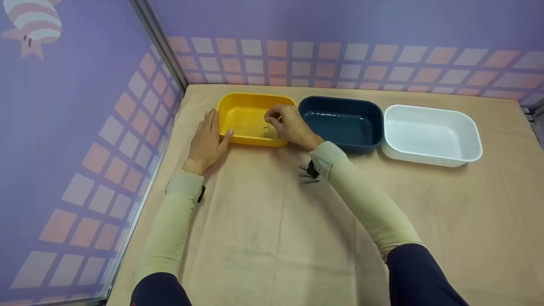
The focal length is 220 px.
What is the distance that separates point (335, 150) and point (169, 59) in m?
0.611

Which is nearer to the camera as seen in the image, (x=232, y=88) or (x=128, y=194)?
(x=128, y=194)

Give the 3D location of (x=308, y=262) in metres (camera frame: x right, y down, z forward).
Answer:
(0.083, 0.252, 0.536)

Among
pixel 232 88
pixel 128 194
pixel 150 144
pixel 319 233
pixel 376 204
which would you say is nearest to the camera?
pixel 376 204

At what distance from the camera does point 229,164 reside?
66.6 centimetres

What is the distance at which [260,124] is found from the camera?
0.726m

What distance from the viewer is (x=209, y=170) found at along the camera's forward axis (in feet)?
2.177

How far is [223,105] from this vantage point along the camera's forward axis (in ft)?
2.441

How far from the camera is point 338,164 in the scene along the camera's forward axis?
472 mm

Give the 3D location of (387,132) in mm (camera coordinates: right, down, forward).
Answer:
(317, -70, 621)

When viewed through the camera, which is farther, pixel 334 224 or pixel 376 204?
pixel 334 224

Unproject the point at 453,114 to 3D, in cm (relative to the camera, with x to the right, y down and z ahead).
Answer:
(51.0, -12.1, 63.2)

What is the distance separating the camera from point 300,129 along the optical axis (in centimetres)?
52.7

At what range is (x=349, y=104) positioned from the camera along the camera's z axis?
2.420 feet

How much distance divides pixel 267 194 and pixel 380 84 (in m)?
0.523

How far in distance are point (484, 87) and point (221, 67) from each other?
844 millimetres

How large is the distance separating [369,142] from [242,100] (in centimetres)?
42.2

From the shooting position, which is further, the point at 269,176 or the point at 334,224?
the point at 269,176

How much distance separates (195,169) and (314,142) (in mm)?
295

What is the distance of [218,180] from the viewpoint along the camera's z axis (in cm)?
64.3

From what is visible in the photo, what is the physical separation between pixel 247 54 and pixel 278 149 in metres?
0.316

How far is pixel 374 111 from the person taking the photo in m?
0.712

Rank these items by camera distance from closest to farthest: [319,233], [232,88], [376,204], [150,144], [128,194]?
[376,204], [319,233], [128,194], [150,144], [232,88]
